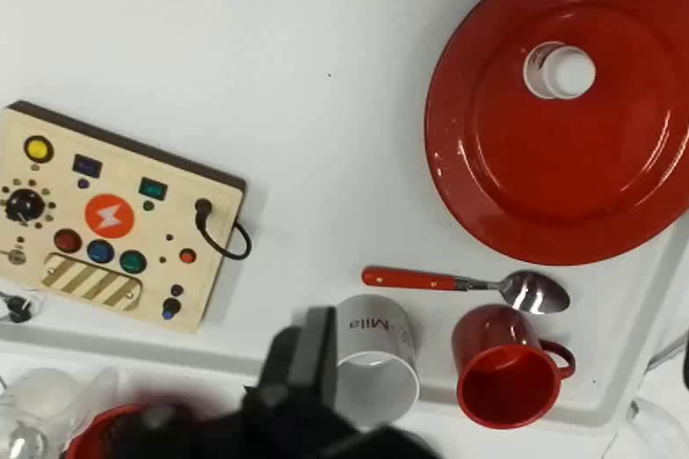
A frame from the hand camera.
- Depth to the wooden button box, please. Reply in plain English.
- 54.3 cm, roughly.
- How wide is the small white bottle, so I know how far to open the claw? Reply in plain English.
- 4.1 cm wide.
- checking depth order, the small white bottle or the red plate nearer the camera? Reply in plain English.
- The small white bottle is closer to the camera.
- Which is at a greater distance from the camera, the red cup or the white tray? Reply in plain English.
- The red cup, I'd say.
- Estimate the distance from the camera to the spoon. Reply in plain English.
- Approximately 59.9 cm.
